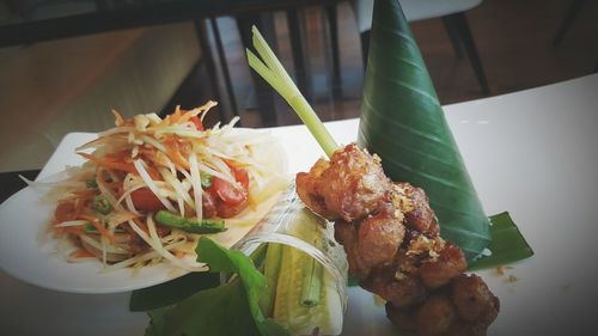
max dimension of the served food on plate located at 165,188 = 15.6 cm
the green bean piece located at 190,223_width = 0.8 cm
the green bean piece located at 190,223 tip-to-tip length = 4.5 cm
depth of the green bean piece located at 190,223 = 46.2 cm
